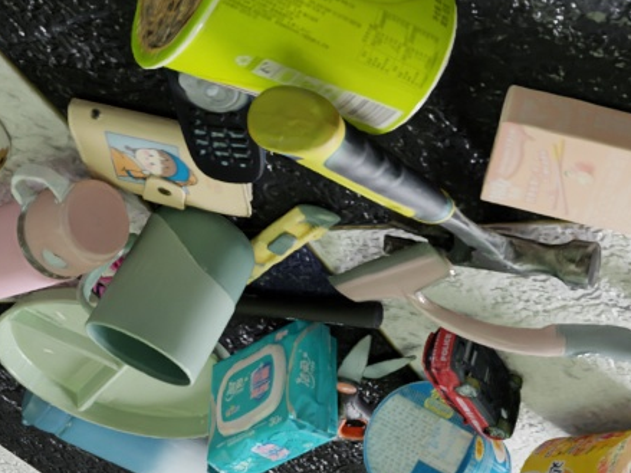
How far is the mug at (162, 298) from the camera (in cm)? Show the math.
Edges: (219, 215), (130, 367)
True span ≈ 12.1 cm
Span in pixels = √((219 − 130)² + (367 − 215)²) = 176 px
Focal length ≈ 1320 px
Distance from the camera = focal length × true span / span in pixels = 1320 × 12.1 / 176 = 90.8 cm
